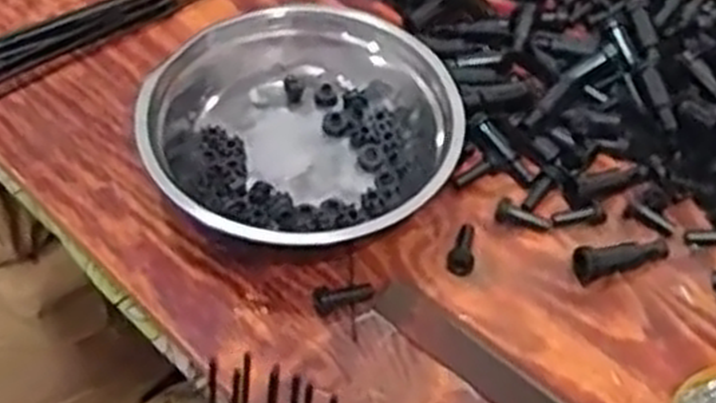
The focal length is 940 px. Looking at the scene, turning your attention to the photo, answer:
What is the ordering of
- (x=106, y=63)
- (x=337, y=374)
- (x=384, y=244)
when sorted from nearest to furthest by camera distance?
1. (x=337, y=374)
2. (x=384, y=244)
3. (x=106, y=63)

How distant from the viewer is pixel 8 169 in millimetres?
699

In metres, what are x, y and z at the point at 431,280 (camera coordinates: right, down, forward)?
(0.050, 0.053, 0.644)

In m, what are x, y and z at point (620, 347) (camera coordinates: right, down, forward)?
(0.172, 0.095, 0.622)

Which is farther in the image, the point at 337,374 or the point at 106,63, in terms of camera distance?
the point at 106,63

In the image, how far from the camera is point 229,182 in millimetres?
664

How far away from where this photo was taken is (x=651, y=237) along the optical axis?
67.7 cm

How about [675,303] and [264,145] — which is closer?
[675,303]

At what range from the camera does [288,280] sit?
0.638 meters

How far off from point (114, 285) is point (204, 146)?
0.119m

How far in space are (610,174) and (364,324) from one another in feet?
0.748

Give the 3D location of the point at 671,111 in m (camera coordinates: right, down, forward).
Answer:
(0.235, -0.067, 0.700)

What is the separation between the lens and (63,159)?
0.683m

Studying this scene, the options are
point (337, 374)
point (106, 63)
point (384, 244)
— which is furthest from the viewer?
point (106, 63)

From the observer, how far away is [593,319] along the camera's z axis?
2.079 ft

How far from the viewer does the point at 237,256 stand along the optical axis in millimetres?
654

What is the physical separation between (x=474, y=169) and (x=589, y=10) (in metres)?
0.219

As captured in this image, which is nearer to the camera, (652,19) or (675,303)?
(675,303)

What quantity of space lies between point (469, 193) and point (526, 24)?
16.6 cm

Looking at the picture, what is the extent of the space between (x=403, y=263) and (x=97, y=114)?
26.5 centimetres

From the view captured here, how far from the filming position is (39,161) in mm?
688

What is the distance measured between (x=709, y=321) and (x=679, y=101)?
0.576 feet

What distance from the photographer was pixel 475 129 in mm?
711
